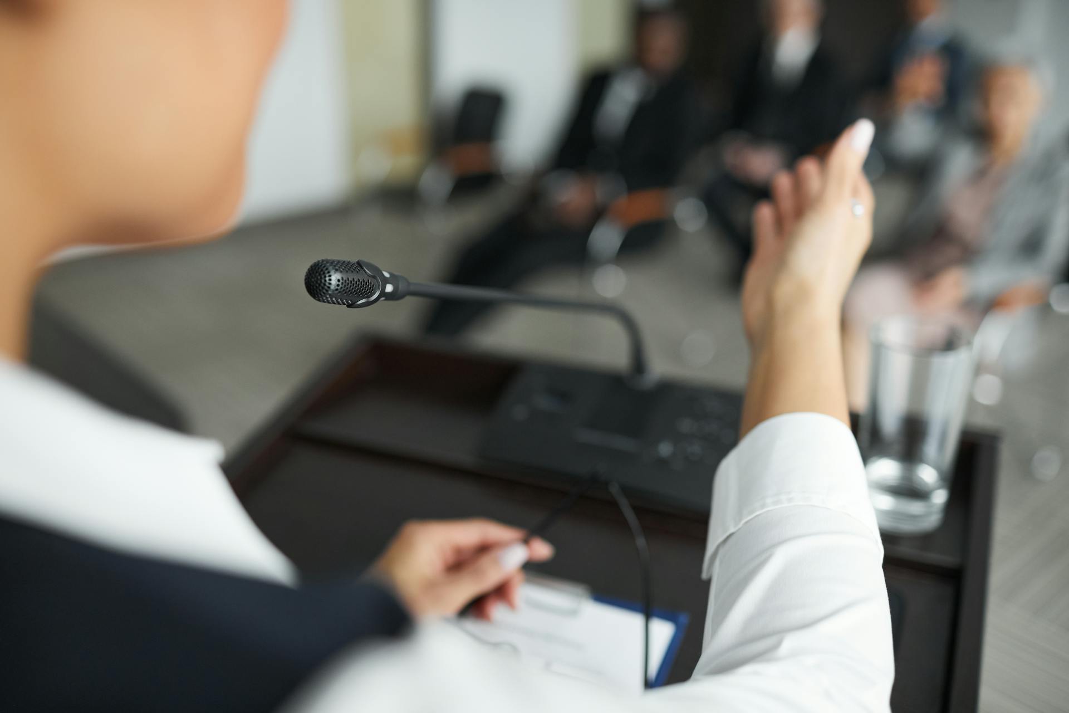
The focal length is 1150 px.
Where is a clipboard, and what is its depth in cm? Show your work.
Location: (583, 634)
Edge pixels: (459, 619), (677, 649)
Apparent span = √((677 − 459)² + (649 − 619)²) = 220 px
Physical span ≈ 16.1 cm
Distance from the camera = focal length × physical span ÷ apparent span = 1150 × 16.1 ÷ 220 = 84.2 cm
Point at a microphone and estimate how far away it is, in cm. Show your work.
Location: (398, 286)
Edge pixels: (305, 273), (641, 337)
Apparent span = √((641 − 305)² + (337 − 273)²) = 342 px
Physical span ≈ 22.1 cm
Distance from the camera = focal length × physical span ÷ apparent span = 1150 × 22.1 ÷ 342 = 74.3 cm
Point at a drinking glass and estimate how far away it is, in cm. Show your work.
Location: (915, 419)
Edge pixels: (902, 532), (926, 318)
Apparent span = √((926 − 902)² + (532 − 318)²) = 215 px
Physical span ≈ 17.4 cm
Distance from the camera = focal length × physical span ÷ apparent span = 1150 × 17.4 ÷ 215 = 93.1 cm
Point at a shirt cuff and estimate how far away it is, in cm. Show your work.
Location: (789, 475)
Edge pixels: (714, 499), (859, 454)
Apparent span = √((859 − 714)² + (499 − 454)²) = 152 px
Physical span ≈ 9.1 cm
Distance from the camera = focal length × physical span ÷ apparent span = 1150 × 9.1 ÷ 152 = 68.8 cm
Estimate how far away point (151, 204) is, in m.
0.534
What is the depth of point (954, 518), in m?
0.934
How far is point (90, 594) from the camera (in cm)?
46.5
